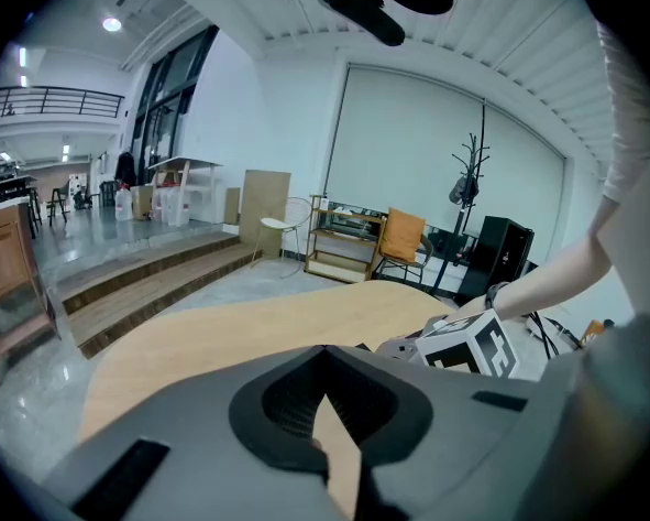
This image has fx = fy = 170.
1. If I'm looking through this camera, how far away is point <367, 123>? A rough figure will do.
1.61 metres.
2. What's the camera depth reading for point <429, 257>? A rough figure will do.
1.43 metres.
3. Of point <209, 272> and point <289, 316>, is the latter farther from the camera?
No.
